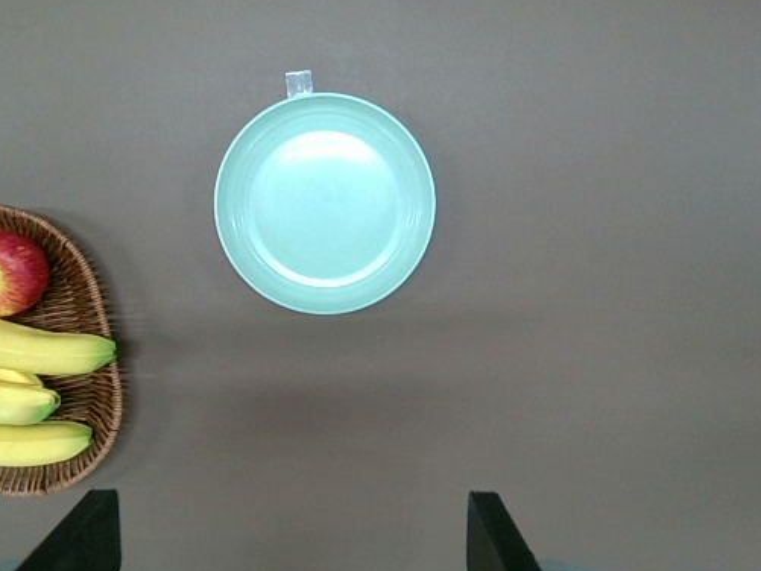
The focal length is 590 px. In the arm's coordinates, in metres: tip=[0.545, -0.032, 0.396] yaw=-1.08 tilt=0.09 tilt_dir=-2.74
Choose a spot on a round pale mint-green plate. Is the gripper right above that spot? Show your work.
Round pale mint-green plate: at (325, 204)
Where the gripper would land: (325, 273)
Error right in the picture ≈ 0.002 m
Error up in the picture ≈ 0.063 m
Picture right, in the arm's axes = (cos(yaw), sin(yaw)) = (cos(-1.08), sin(-1.08)) = (0.471, -0.882)
Picture up, in the arm's axes = (-sin(yaw), cos(yaw)) = (0.882, 0.471)
Move = error right × picture right + error up × picture up = 0.002 × (0.471, -0.882) + 0.063 × (0.882, 0.471) = (0.057, 0.028) m
Target = tip + move = (0.545, -0.032) + (0.057, 0.028) = (0.602, -0.004) m
Length of the move = √(0.057² + 0.028²) = 0.064 m
Lined up (within 0.02 m)? 0.064 ≥ 0.02, so no
